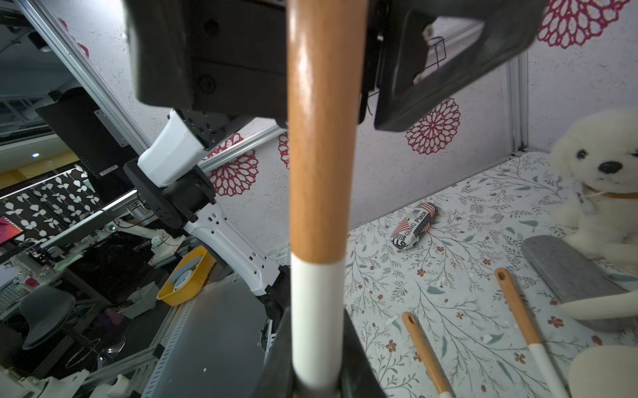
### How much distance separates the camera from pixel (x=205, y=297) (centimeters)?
The depth is 79.2 cm.

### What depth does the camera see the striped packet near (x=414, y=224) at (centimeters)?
About 57.3 cm from the camera.

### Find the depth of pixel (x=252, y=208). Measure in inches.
Around 30.0 in.

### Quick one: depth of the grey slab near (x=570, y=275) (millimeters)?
It's 351 mm away.

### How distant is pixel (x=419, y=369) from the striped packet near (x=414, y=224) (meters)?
It's about 0.297 m.

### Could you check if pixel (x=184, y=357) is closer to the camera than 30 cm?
No

